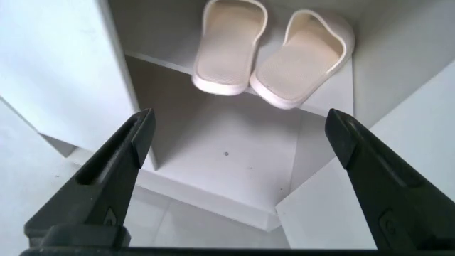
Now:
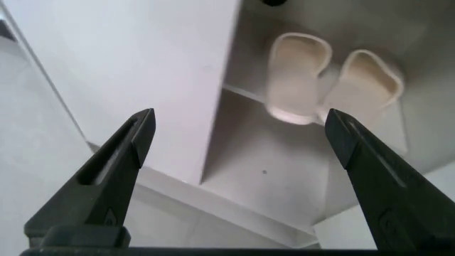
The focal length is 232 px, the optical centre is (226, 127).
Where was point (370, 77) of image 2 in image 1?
[316, 41]
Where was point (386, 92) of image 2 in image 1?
[335, 56]
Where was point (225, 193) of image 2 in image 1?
[186, 177]
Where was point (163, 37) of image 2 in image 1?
out of view
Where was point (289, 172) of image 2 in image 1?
[255, 152]
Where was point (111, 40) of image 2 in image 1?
out of view
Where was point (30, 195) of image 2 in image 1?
out of view
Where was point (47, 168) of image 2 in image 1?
[16, 163]
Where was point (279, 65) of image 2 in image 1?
[213, 33]
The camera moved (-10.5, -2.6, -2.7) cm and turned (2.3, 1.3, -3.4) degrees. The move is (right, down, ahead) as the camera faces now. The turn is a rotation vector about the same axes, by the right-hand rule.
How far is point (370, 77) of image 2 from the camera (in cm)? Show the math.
Same point in image 1: (316, 41)
Lens distortion: small
Corrected for the turn = (316, 41) rotated by (-2.3, -1.3, 3.4) degrees = (313, 57)
Shift in x = 313 - 370 = -57 px
Pixels from centre = 313 - 226 = 87 px
Depth = (focal length · move right - pixels from centre · move ahead) / shift = (232 · (-10.5) - 87 · (-2.7)) / (-57) = (-2436 - (-234.9)) / (-57) = -2201.1 / (-57) = 38.6 cm
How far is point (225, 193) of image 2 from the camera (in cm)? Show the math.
Same point in image 1: (186, 177)
Lens distortion: small
Corrected for the turn = (186, 177) rotated by (-2.3, -1.3, 3.4) degrees = (177, 184)
Shift in x = 177 - 225 = -48 px
Pixels from centre = 177 - 226 = -49 px
Depth = (focal length · move right - pixels from centre · move ahead) / shift = (232 · (-10.5) - (-49) · (-2.7)) / (-48) = (-2436 - 132.3) / (-48) = -2568.3 / (-48) = 53.5 cm
